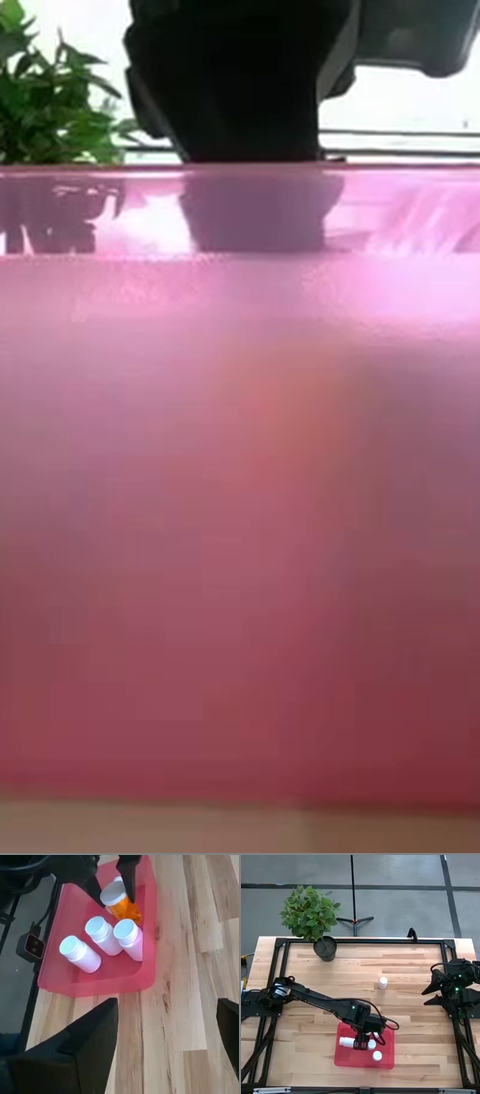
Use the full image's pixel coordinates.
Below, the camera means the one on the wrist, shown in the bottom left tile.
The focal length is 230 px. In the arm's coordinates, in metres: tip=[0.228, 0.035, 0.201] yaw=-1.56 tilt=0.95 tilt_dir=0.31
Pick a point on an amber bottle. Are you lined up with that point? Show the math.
Amber bottle: pixel (122, 907)
Spot straight below the gripper: (227, 1063)
Offset right in the picture ~ -0.106 m
Offset up in the picture ~ 0.214 m
Picture right, in the arm's axes = (cos(yaw), sin(yaw)) = (cos(-1.56), sin(-1.56)) = (0.011, -1.000)
Picture up, in the arm's axes = (-sin(yaw), cos(yaw)) = (1.000, 0.011)
Move = offset right * picture right + offset up * picture up = -0.106 * (0.011, -1.000) + 0.214 * (1.000, 0.011) = (0.213, 0.108) m
Target = tip + move = (0.228, 0.035) + (0.213, 0.108) = (0.441, 0.143) m
Distance to move = sqrt(0.213**2 + 0.108**2) = 0.239 m
Lined up (within 0.02 m)? 0.239 >= 0.02, so no
